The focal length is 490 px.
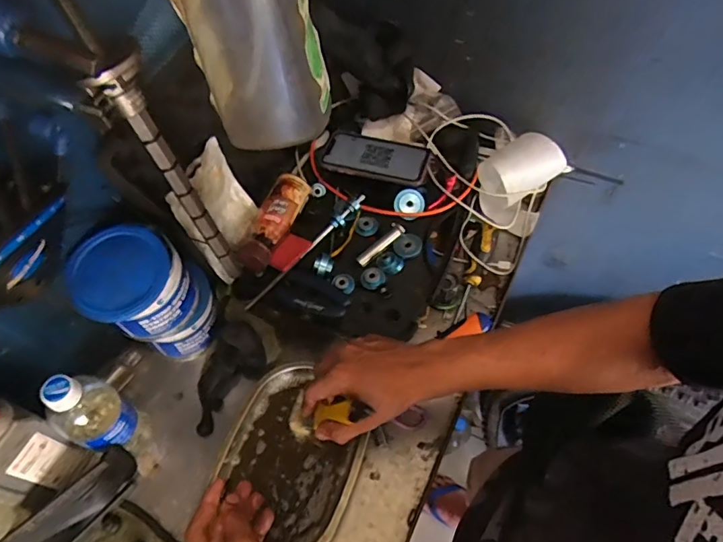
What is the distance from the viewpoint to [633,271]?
0.897 meters

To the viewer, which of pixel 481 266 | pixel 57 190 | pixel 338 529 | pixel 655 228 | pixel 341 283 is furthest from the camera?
pixel 655 228

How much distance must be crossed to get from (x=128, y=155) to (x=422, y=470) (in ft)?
1.537

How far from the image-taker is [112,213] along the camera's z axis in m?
0.514

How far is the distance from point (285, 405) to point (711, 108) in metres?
0.652

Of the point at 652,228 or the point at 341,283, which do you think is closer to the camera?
the point at 341,283

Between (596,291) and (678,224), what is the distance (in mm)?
235

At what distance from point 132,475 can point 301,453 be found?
7.52 inches

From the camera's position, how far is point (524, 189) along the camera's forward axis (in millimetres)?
704

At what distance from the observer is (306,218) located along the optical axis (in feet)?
2.313

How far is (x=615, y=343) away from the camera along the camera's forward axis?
42.9 cm

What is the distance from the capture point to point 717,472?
0.760ft

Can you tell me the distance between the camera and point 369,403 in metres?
0.480

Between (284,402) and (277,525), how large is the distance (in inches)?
5.37

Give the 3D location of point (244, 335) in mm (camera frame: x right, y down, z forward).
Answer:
(-144, 79, 598)

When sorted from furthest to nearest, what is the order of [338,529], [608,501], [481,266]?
1. [481,266]
2. [338,529]
3. [608,501]

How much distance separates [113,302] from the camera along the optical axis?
1.585 feet

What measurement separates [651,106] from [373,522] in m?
0.630

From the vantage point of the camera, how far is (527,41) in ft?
2.122

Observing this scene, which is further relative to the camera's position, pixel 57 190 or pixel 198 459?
pixel 198 459

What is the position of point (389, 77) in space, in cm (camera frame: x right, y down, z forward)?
(3.9, -27.4, 69.2)

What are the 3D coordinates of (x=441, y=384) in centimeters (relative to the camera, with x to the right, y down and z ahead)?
(7.8, 11.0, 47.4)
